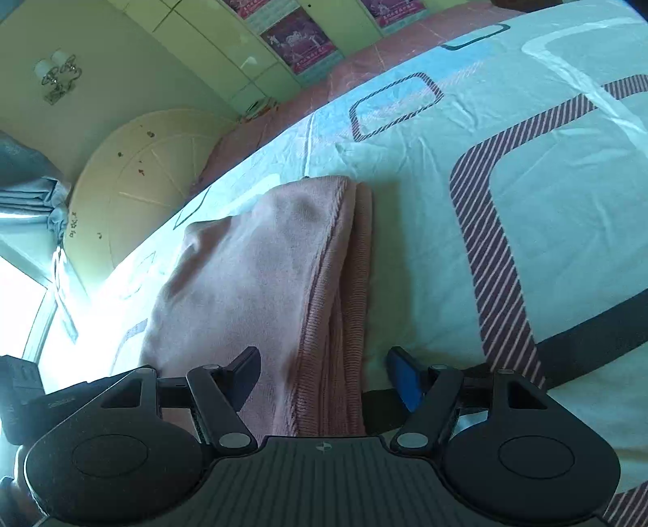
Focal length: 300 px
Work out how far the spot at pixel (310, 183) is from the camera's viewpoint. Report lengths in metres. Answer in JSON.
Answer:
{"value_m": 0.233}
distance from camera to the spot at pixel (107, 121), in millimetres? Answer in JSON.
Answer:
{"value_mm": 1213}
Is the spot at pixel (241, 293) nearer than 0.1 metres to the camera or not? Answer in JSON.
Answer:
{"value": false}
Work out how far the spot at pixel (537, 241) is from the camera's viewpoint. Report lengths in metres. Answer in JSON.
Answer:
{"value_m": 0.131}
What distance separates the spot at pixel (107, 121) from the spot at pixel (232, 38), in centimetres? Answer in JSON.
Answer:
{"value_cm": 118.2}
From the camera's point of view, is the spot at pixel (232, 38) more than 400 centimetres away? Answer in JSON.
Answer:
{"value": false}
